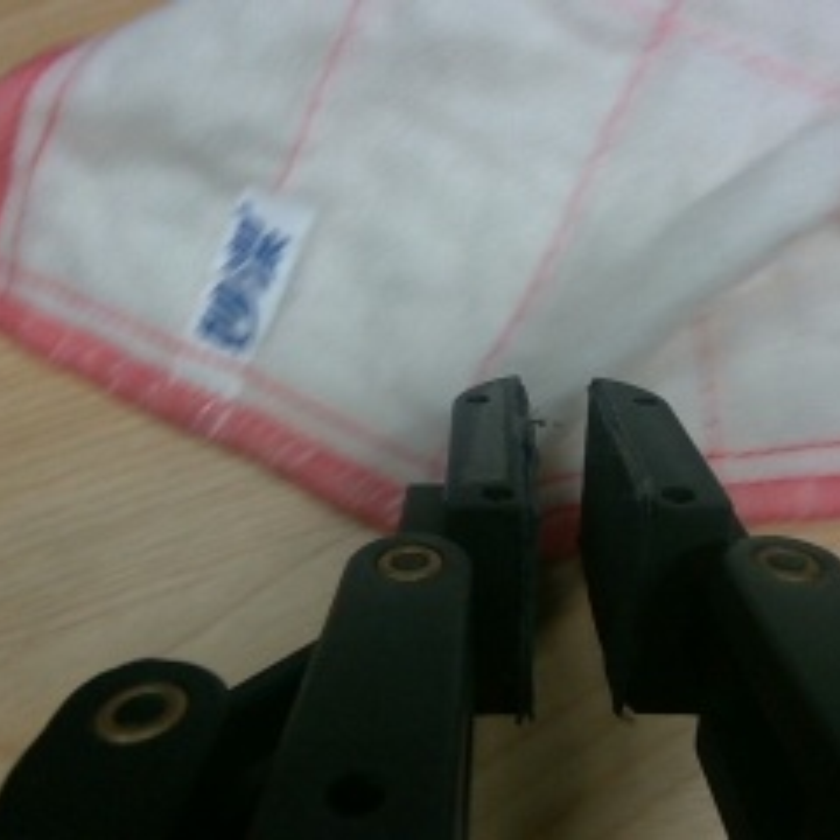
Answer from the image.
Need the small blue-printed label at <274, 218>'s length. 2.6 centimetres.
